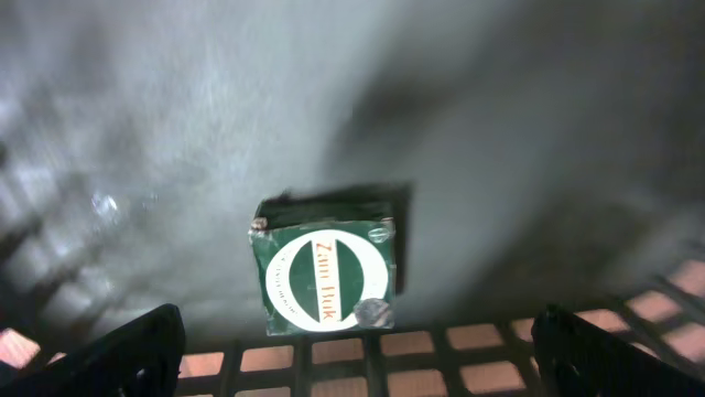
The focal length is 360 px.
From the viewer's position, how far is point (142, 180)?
0.165 m

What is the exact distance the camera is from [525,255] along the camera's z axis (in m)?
0.196

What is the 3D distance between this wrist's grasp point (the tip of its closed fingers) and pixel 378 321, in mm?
89

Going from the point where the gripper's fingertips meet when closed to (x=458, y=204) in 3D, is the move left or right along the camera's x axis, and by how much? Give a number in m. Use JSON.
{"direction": "right", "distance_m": 0.053}

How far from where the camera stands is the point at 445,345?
0.192m

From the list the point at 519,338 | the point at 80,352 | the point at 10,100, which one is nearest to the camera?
the point at 80,352

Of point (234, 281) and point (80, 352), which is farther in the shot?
point (234, 281)

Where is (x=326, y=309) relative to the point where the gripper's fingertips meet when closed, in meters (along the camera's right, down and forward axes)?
(-0.013, 0.019, 0.078)

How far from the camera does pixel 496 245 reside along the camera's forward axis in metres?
0.192

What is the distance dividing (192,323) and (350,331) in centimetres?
8.9

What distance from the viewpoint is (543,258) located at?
198 mm

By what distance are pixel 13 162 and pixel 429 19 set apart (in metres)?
0.191

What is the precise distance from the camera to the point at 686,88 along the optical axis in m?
0.163

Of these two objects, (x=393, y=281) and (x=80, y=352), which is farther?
(x=393, y=281)

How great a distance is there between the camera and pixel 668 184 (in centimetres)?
18.2

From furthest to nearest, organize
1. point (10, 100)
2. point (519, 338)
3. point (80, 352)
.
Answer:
point (519, 338), point (10, 100), point (80, 352)

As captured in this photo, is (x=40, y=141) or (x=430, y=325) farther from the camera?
(x=430, y=325)

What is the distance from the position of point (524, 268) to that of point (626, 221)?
0.191 ft

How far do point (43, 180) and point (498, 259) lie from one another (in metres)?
0.227

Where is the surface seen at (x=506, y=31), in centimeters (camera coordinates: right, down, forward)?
(6.3, -7.0, 14.8)

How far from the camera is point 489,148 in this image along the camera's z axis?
16.9 centimetres

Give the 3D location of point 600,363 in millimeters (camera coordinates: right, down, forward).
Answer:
(47, 31, 67)

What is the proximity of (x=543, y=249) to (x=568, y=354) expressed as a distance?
132 mm

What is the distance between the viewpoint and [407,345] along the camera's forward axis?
0.193 m

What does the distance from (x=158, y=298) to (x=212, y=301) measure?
0.028m

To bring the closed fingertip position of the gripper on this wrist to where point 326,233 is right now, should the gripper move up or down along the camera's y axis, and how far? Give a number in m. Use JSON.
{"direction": "up", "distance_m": 0.019}

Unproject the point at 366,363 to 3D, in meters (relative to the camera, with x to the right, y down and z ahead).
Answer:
(0.006, 0.085, 0.185)
